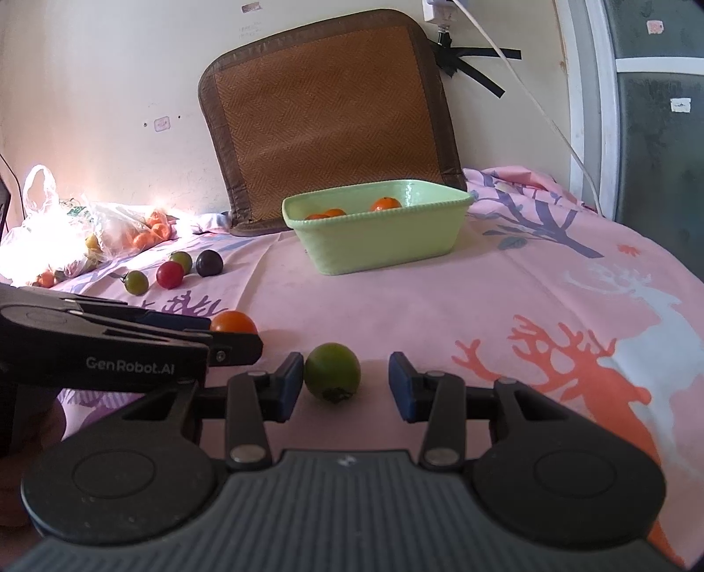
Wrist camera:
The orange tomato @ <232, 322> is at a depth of 176 millimetres.
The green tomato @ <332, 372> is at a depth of 120 millimetres.
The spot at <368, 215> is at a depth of 228 millimetres.
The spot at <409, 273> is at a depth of 247 millimetres.
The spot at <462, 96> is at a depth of 422 millimetres.
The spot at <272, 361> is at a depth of 173 millimetres.
